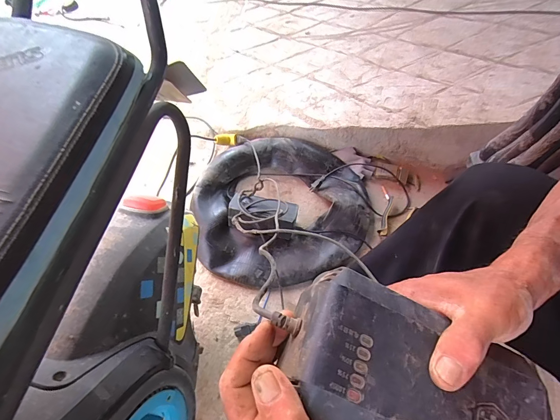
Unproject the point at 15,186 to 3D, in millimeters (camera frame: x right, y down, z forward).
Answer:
(-168, -15, 201)

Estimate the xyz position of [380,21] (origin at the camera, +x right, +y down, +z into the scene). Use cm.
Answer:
(38.2, -71.5, 120.2)

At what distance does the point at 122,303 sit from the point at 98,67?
25.2cm

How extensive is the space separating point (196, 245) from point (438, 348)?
1.346 ft

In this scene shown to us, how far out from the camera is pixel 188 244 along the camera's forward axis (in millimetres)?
517

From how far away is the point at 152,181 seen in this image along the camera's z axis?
0.971 m

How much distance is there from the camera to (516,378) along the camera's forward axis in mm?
219

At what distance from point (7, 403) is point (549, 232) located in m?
0.418

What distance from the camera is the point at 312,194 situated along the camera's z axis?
0.951 m

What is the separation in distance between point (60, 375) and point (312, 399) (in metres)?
0.260

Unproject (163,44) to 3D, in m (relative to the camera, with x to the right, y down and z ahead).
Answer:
(-0.113, -0.160, 0.306)

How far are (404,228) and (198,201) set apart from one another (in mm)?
550

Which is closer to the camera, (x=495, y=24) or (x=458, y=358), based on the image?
(x=458, y=358)

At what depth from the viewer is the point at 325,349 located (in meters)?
0.190

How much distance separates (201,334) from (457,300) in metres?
0.652

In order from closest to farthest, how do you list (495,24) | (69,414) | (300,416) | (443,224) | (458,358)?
(300,416)
(458,358)
(69,414)
(443,224)
(495,24)

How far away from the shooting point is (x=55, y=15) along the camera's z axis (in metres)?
1.563

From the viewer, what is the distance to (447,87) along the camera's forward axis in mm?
964

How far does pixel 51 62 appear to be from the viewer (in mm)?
245

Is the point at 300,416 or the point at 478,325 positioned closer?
the point at 300,416

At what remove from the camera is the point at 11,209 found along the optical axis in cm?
19.5

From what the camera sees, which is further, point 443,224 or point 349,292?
point 443,224

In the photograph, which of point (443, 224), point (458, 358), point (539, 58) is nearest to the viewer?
point (458, 358)
